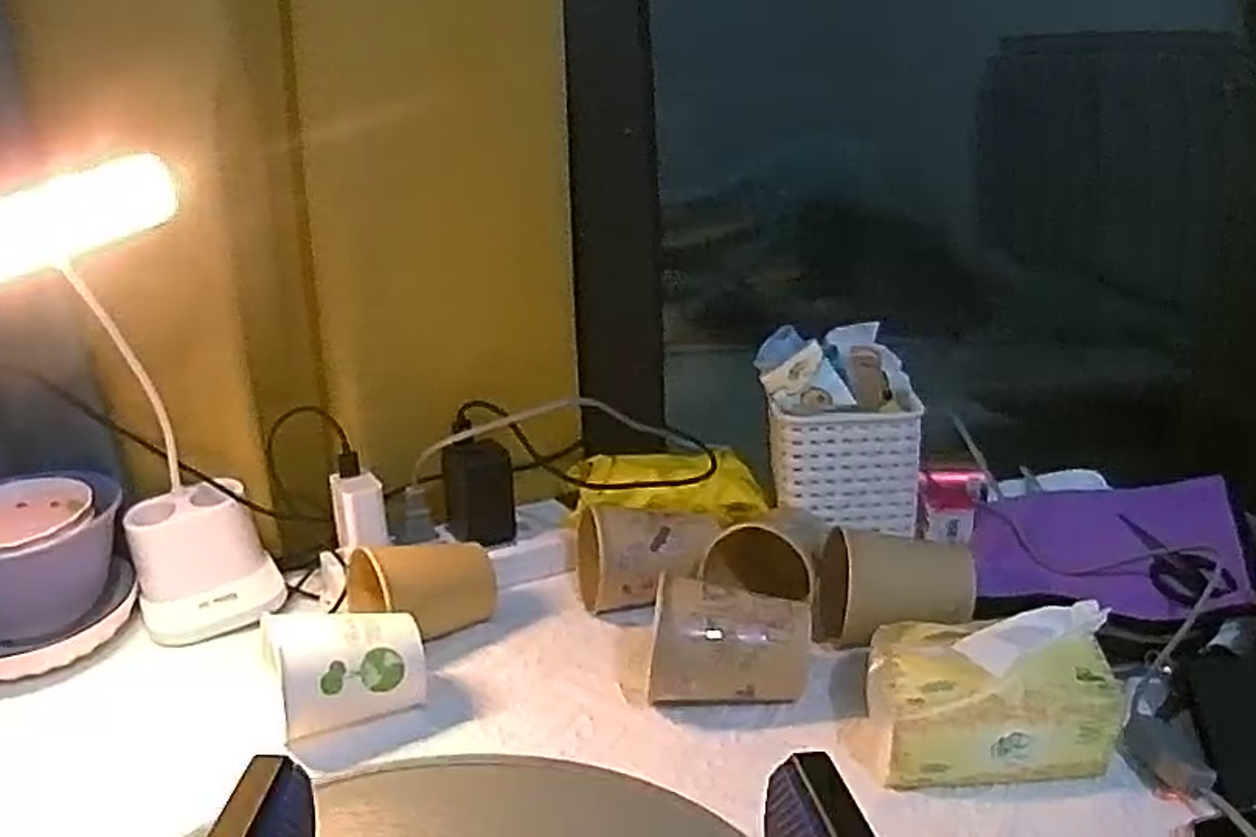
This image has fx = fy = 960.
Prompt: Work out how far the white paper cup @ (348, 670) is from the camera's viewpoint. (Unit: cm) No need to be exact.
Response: 49 cm.

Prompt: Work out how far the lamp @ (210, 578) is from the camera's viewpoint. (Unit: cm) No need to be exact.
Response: 65 cm.

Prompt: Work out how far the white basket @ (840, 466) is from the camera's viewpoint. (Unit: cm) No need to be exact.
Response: 61 cm.

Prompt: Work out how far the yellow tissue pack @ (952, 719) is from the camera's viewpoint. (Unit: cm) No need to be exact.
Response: 41 cm.

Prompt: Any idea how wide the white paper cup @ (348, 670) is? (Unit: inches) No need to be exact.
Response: 3 in.

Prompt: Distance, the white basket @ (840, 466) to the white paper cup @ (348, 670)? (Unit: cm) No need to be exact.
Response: 34 cm.

